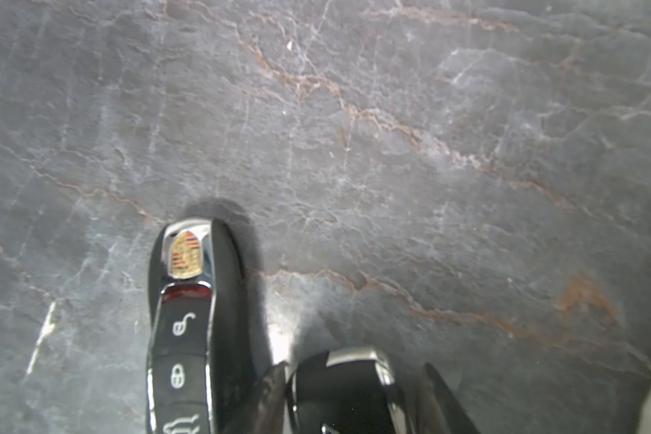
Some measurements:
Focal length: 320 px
How far from the tips of my gripper is the car key at (199, 354)? -> 4.4 cm
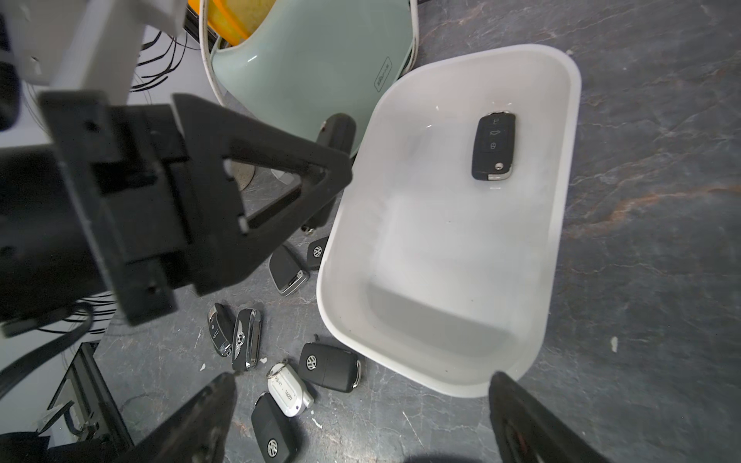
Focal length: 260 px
How far from the tips of my gripper is the white storage box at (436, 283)? -> 15.4 cm
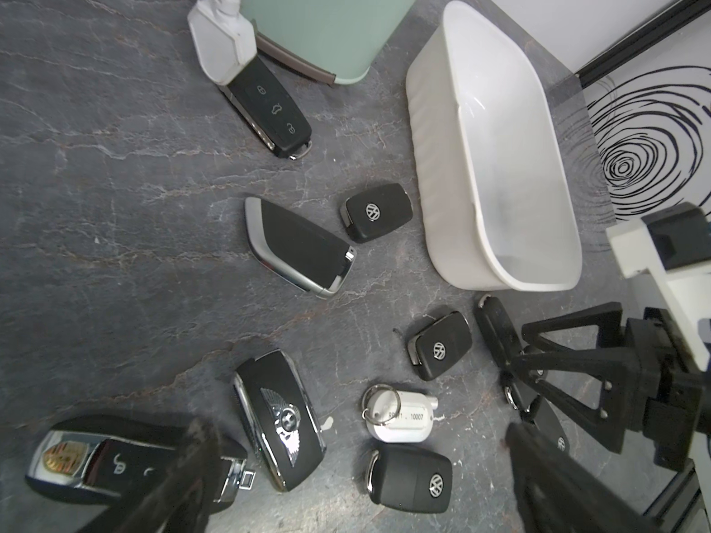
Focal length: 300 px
How far from the tips of my gripper is the car key at (256, 93)? -> 19.3 cm
